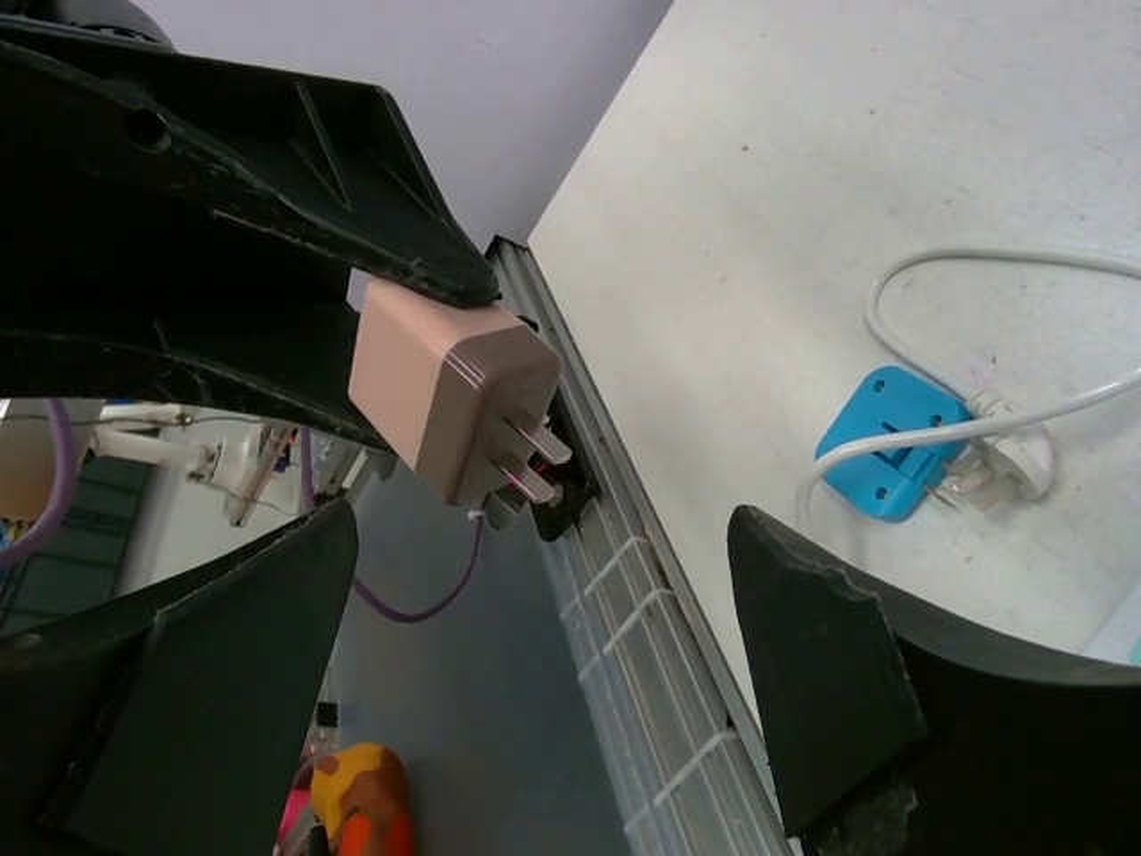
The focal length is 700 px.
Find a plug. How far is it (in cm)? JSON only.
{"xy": [450, 391], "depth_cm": 14.6}
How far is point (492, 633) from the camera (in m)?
0.59
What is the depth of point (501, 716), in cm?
54.7
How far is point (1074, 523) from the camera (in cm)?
26.5
